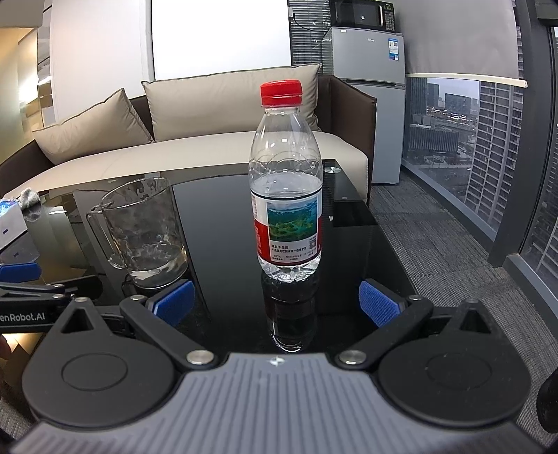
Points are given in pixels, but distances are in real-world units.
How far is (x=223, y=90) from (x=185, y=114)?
0.248m

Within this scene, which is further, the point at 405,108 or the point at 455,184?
the point at 405,108

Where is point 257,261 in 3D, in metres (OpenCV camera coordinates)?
(-0.024, 0.044, 0.288)

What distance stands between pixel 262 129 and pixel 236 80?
4.065ft

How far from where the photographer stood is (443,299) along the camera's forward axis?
773mm

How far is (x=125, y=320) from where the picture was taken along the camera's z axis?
0.073 m

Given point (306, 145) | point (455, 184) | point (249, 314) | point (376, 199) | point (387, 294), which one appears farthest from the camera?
point (376, 199)

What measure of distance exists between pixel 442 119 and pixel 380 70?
1.618 feet

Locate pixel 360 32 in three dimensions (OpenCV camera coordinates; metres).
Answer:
(0.505, -1.165, 1.224)

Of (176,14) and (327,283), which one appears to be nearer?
(327,283)

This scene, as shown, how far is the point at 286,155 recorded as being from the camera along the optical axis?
0.189 m

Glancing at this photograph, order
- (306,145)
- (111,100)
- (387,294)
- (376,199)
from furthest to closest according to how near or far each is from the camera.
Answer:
(376,199) → (111,100) → (306,145) → (387,294)

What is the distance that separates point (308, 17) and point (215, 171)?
1816 mm

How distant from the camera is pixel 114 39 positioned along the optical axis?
1.249m

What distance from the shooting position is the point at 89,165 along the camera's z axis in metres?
1.041

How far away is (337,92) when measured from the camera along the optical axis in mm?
1213

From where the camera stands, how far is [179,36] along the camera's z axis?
1326 mm

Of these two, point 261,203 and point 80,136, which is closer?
point 261,203

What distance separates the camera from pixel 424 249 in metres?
1.039

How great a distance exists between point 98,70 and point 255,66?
1.227 m

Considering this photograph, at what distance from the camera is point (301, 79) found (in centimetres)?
121.0

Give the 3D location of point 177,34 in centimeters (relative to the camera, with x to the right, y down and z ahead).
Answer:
(-68.2, -126.7, 131.4)

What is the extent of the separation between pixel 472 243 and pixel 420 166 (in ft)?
2.435
